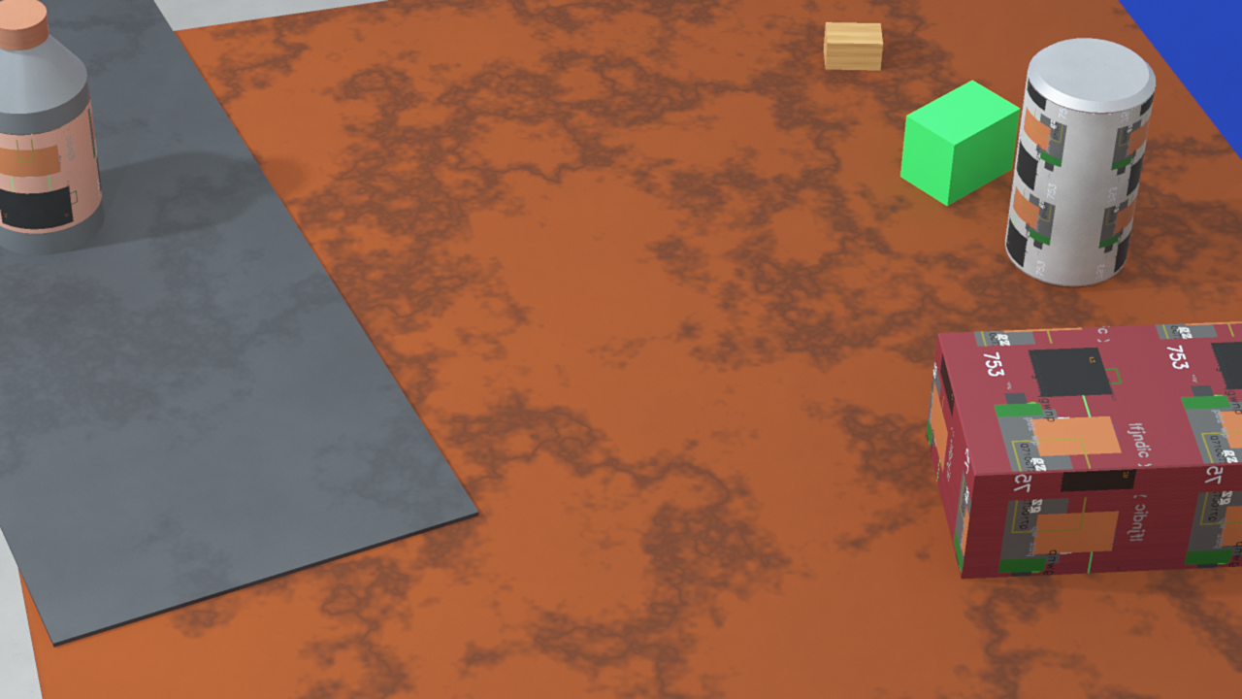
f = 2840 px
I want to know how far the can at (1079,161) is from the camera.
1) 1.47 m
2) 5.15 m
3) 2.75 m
1)
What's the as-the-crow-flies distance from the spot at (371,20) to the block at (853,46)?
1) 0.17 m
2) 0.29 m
2)
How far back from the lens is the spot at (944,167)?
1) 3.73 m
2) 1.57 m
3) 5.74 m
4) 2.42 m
2)
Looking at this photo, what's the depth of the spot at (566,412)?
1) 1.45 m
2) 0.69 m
1)
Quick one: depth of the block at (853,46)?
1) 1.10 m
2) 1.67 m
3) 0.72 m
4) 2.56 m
2)
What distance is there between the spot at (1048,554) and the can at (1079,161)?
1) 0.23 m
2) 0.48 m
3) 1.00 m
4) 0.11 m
1)
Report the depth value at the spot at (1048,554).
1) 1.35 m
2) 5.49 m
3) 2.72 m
1)
